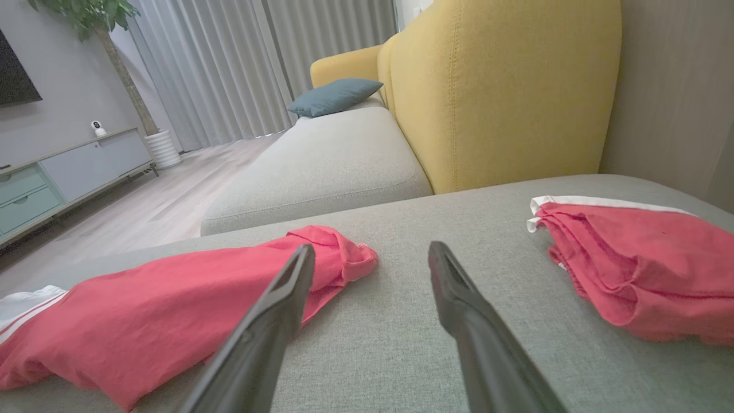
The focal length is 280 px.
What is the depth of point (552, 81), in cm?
44.7
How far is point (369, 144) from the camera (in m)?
0.827
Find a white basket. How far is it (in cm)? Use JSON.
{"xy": [167, 156], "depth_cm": 300.9}
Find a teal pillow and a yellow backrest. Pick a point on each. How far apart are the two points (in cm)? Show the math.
Teal pillow: at (330, 99), depth ≈ 158.0 cm
Yellow backrest: at (498, 66), depth ≈ 44.2 cm
Gap in the image plane ≈ 63.3 cm
Depth gap = 158.0 - 44.2 = 113.8 cm
Straight-line distance = √(gap in the image plane² + depth gap²) = √(63.3² + 113.8²) = 130.2 cm
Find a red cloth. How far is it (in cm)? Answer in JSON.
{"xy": [141, 320], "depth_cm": 21.5}
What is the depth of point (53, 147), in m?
2.158
